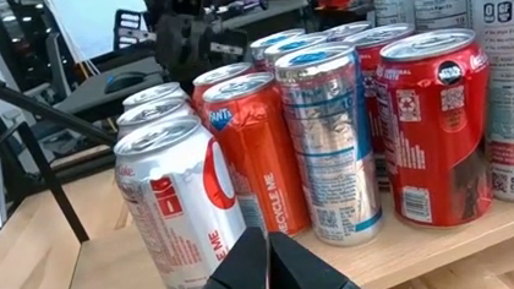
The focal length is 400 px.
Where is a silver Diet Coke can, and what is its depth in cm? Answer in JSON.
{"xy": [175, 186], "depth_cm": 21.7}
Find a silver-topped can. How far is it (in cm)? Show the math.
Position in the image: (317, 72)
Edges: (295, 153), (368, 138)
Span in pixels = √((368 − 295)² + (153 − 138)²) = 75 px
Physical span ≈ 4.8 cm
Depth = focal length × physical span ÷ span in pixels = 400 × 4.8 ÷ 75 = 25.6 cm
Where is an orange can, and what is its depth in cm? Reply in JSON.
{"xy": [246, 123], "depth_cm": 26.7}
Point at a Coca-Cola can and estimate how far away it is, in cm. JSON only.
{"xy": [433, 67], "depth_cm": 22.2}
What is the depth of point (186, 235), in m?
0.227
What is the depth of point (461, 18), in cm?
28.0
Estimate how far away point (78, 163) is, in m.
0.786
